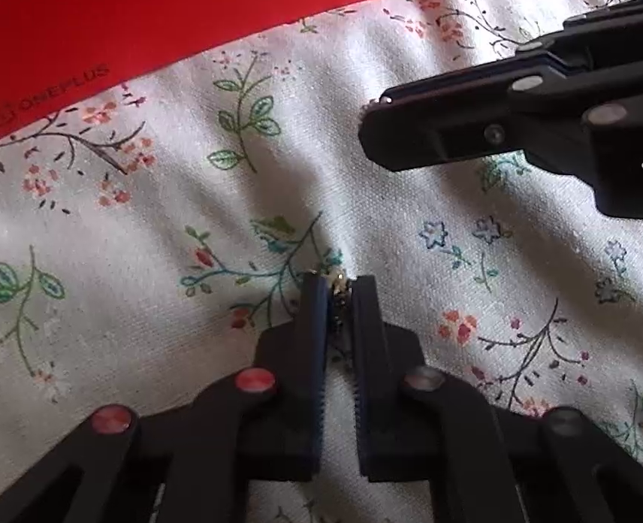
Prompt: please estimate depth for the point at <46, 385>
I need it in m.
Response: 0.099 m

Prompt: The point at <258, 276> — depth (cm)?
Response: 12.1 cm

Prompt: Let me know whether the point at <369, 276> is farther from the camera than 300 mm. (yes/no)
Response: no

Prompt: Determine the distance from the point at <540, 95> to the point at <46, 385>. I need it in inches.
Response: 5.1 in

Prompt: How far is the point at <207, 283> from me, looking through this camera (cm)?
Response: 11.7 cm

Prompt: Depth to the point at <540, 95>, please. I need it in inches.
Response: 3.0 in

